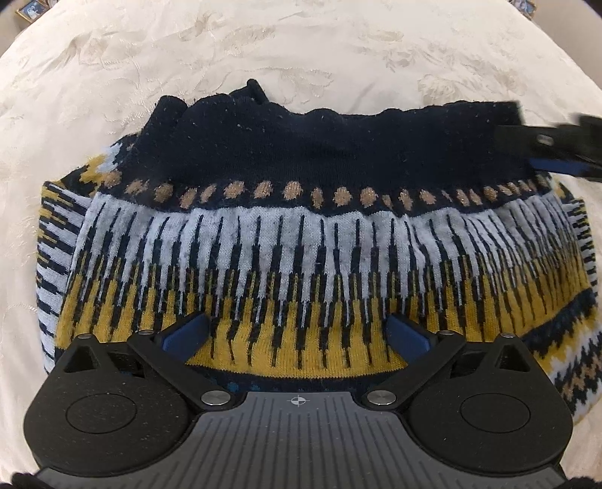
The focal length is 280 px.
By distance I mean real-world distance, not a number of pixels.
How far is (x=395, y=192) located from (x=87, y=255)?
0.189m

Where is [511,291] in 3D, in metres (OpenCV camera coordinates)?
(0.130, 0.025, 0.143)

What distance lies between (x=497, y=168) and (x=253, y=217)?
0.183 metres

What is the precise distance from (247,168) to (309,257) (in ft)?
0.215

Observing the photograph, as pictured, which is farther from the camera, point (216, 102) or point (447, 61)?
point (447, 61)

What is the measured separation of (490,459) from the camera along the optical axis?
3.4 centimetres

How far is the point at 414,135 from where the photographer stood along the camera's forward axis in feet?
0.578

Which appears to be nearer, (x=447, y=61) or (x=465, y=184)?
(x=465, y=184)

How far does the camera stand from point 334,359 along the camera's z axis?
128 mm

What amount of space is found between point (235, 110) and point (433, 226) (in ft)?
0.468

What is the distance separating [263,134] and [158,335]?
0.128 meters

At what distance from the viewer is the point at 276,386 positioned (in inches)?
4.77

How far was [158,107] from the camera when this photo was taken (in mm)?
154

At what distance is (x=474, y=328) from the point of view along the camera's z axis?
13.5cm

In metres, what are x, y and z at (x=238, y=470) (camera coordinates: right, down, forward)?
(-0.012, 0.039, 0.038)

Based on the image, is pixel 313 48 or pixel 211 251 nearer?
pixel 211 251

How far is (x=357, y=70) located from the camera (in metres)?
0.203

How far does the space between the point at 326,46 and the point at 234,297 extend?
231mm

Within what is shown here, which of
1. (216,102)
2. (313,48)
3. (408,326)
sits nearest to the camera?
(408,326)

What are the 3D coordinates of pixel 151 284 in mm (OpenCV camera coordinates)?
(-81, 17, 133)

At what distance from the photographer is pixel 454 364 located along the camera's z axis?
8.1 centimetres

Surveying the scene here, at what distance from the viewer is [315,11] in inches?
9.19

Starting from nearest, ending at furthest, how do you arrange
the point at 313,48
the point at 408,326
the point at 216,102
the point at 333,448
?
the point at 333,448 → the point at 408,326 → the point at 216,102 → the point at 313,48
